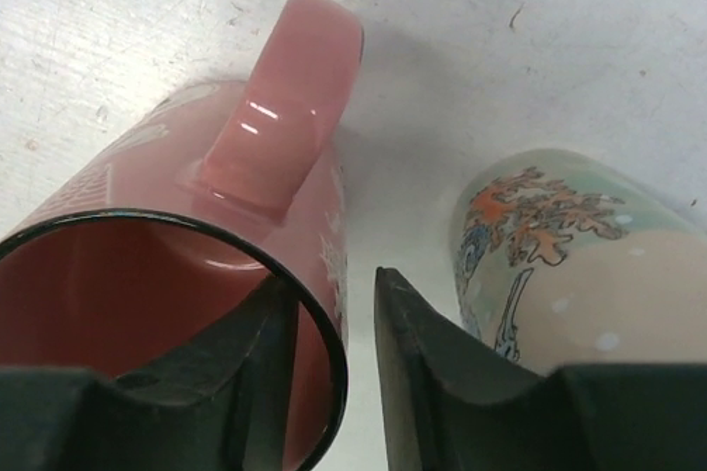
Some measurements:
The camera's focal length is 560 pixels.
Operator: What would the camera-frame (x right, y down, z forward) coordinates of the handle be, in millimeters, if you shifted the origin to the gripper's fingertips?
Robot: (-12, -30, -44)
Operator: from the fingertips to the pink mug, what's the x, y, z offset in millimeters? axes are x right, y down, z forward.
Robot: (-23, -21, -39)
